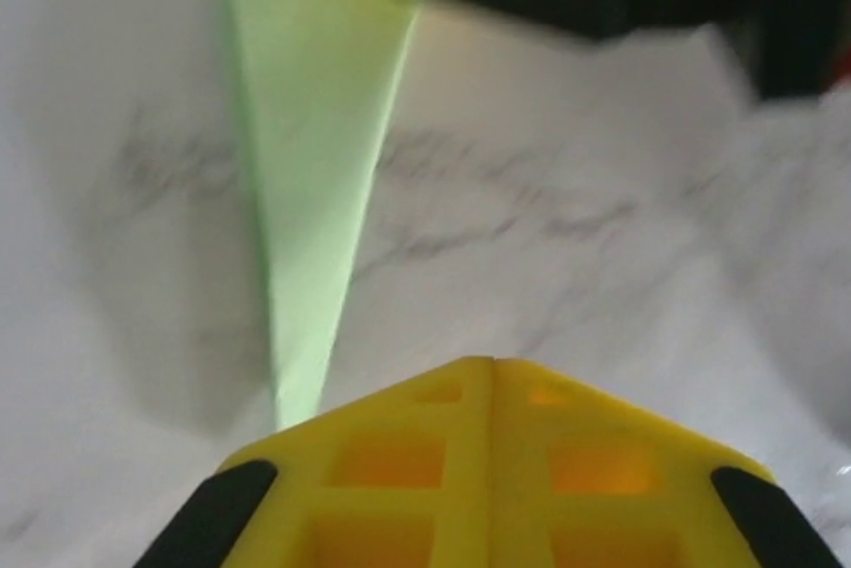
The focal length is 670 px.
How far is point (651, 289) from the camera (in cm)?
19.2
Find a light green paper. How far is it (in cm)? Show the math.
Pixel: (314, 42)
Edges: (237, 102), (396, 78)
Span in pixels = √((396 - 237)² + (102 - 78)²) = 161 px
Real span ≈ 3.3 cm
Distance = focal length × real span / span in pixels = 670 × 3.3 / 161 = 13.7 cm
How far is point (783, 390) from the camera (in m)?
0.229
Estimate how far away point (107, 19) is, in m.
0.117
